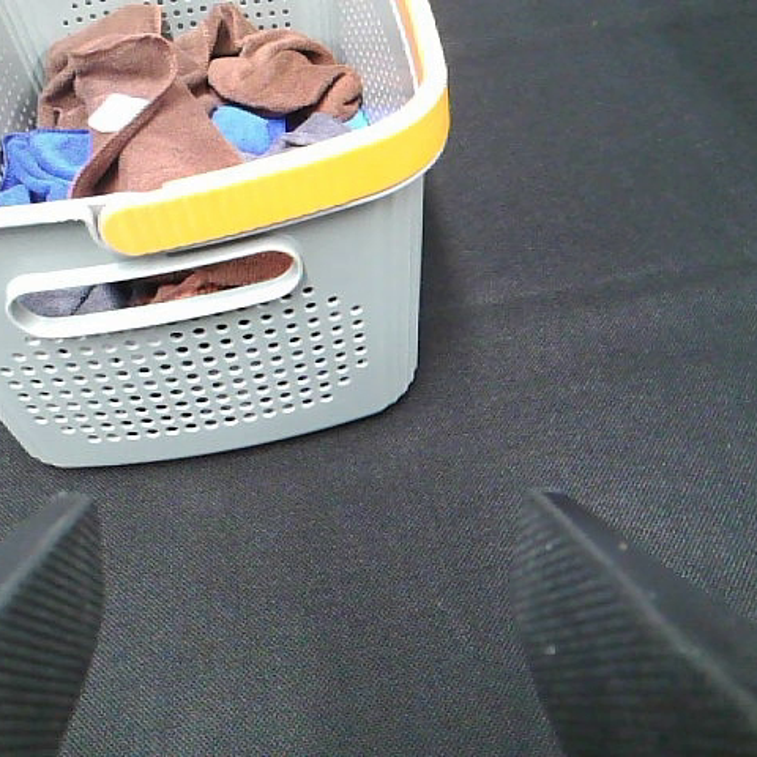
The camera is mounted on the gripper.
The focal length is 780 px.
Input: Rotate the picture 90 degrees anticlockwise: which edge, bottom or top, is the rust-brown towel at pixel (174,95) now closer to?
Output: Bottom
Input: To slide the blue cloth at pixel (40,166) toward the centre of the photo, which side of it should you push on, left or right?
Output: Left
